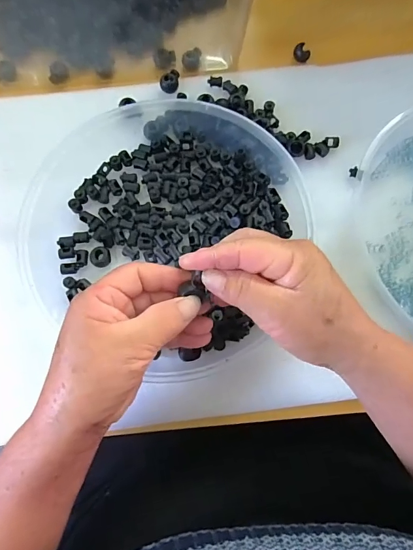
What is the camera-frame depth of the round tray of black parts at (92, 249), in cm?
31.9
